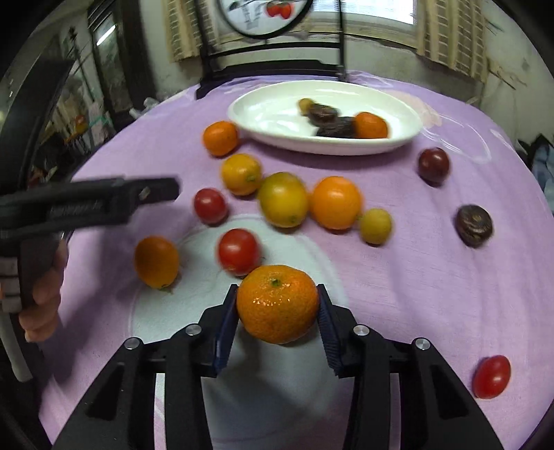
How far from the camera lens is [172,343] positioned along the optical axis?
0.063 metres

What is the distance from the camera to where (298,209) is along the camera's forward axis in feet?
0.461

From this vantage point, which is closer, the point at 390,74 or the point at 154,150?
the point at 154,150

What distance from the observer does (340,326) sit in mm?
79

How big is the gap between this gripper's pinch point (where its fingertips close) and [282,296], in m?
0.036

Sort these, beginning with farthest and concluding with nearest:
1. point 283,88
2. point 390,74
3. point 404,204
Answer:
point 390,74 → point 283,88 → point 404,204

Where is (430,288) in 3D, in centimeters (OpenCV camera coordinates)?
(10.6, 3.7, 11.8)

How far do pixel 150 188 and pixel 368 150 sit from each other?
180 mm

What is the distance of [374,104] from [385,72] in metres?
0.786

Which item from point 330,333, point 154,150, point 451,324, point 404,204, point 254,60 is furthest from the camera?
point 254,60

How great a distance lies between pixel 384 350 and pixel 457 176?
0.233m

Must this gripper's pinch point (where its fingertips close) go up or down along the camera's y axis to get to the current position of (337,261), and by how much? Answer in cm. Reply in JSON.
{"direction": "up", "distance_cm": 1.9}

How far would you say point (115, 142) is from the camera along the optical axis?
33.7cm

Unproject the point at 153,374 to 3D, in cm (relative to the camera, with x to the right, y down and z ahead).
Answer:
(-4.9, 5.5, 6.0)

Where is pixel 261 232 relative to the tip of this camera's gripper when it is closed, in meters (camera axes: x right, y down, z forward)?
(-0.014, -0.039, 0.032)

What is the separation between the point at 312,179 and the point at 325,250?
3.04 inches

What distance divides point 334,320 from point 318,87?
0.383 m

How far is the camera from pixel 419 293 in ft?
0.388

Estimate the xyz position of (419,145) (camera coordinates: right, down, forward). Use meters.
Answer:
(0.183, -0.117, 0.215)

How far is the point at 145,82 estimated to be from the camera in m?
1.006

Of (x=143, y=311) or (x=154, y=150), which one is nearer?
(x=143, y=311)

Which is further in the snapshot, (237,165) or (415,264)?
(237,165)

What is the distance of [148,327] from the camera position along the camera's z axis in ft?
0.402

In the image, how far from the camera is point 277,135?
0.179 metres

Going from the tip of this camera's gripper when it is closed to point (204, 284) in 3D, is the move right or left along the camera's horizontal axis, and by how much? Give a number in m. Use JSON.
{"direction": "left", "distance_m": 0.053}

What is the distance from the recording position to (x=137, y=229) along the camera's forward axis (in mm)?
180

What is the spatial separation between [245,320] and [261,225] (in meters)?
0.085
